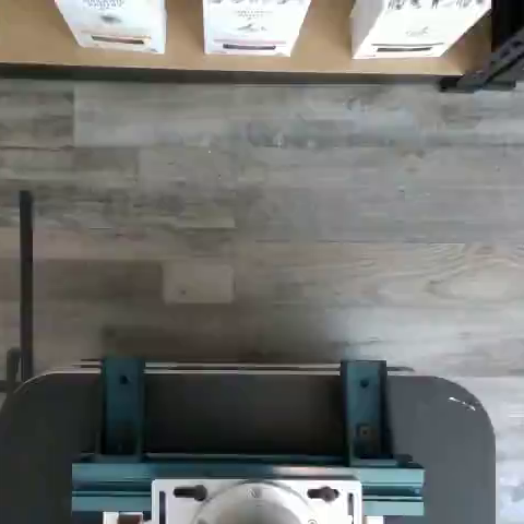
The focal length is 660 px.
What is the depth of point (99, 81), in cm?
99.6
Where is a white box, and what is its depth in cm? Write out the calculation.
Location: (388, 27)
Edge pixels: (352, 29), (468, 29)
Span in pixels = 468 - 352 = 116 px
Physical span: about 14.6 cm
Depth = focal length * physical span / span in pixels = 660 * 14.6 / 116 = 83.1 cm
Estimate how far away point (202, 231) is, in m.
0.993
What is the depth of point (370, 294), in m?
0.989
